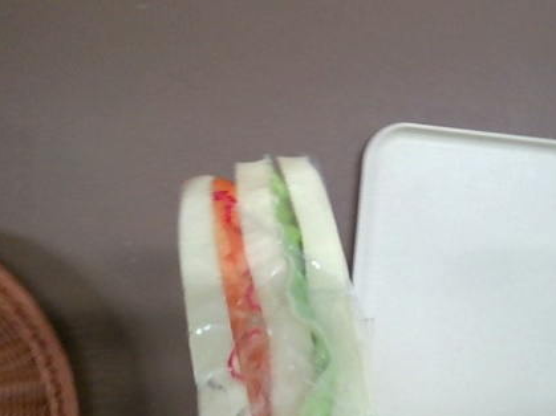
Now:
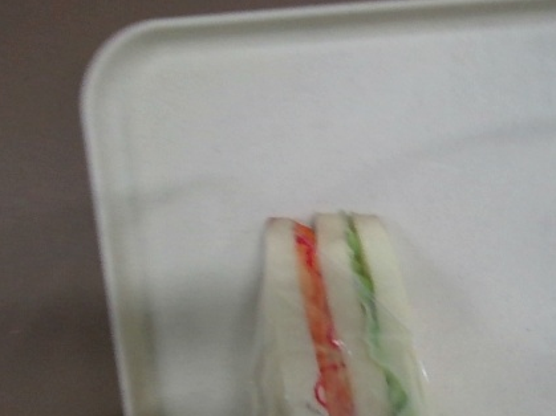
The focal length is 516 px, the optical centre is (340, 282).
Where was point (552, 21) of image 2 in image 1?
out of view
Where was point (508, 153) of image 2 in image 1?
out of view
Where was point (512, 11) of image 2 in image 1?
out of view
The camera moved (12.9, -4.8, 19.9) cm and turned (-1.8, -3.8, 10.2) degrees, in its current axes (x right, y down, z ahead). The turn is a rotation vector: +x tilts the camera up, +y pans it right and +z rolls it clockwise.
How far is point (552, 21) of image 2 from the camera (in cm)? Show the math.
Match in image 1: out of view, so can't triangulate
Depth by eye ≈ 21.0 cm
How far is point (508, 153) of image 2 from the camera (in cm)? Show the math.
Match in image 1: out of view, so can't triangulate
Depth by eye ≈ 21.6 cm
